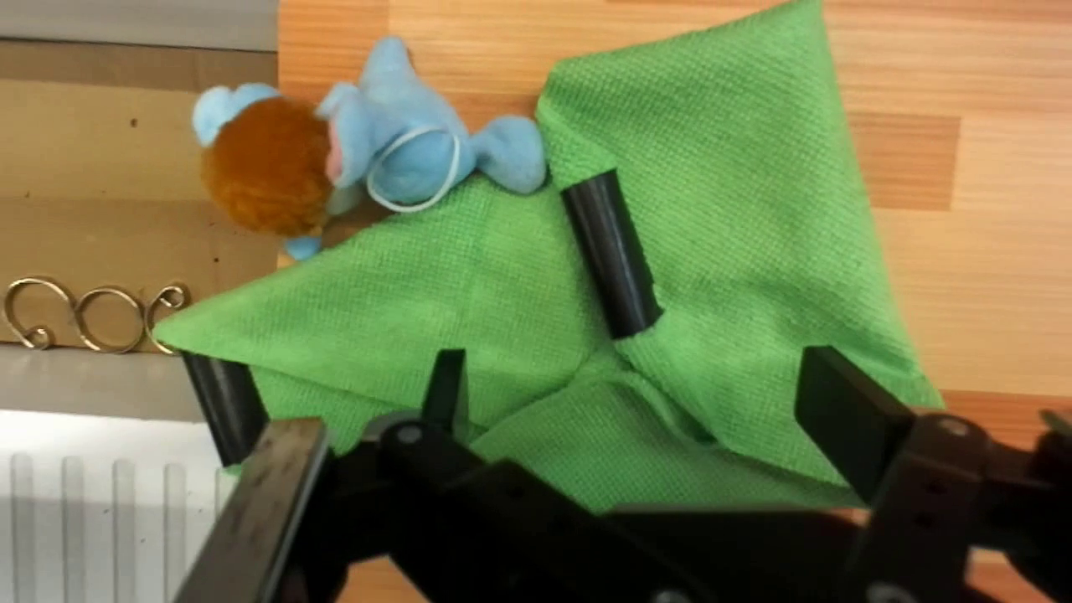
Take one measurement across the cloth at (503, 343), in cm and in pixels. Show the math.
True size ≈ 19.0 cm
Endpoints: (272, 413), (874, 232)
Apparent size = √((874 - 272)² + (413 - 232)²) = 629 px
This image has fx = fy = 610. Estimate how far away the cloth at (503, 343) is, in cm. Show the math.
Depth = focal length · true size / apparent size = 610 · 19.0 / 629 = 18.4 cm
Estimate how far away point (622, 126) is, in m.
0.18
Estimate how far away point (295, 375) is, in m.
0.19
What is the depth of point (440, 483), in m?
0.10
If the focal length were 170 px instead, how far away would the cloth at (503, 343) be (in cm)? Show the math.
Depth = focal length · true size / apparent size = 170 · 19.0 / 629 = 5.1 cm
